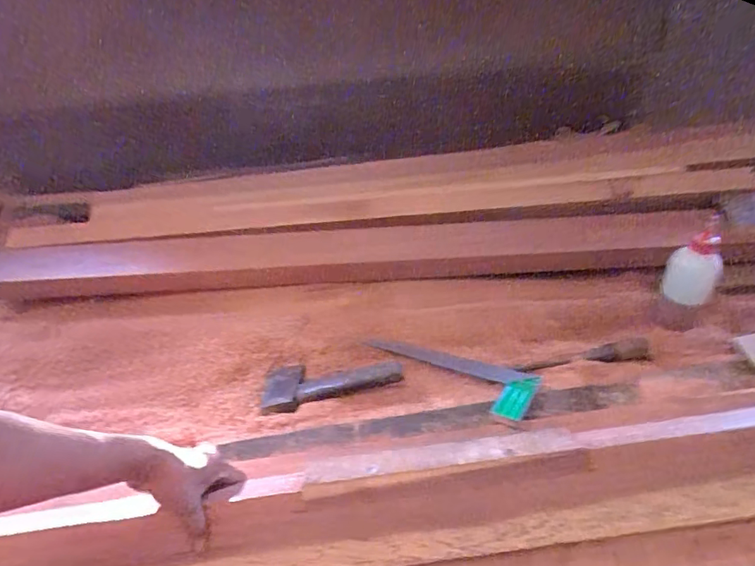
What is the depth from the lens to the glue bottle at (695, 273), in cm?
78.5
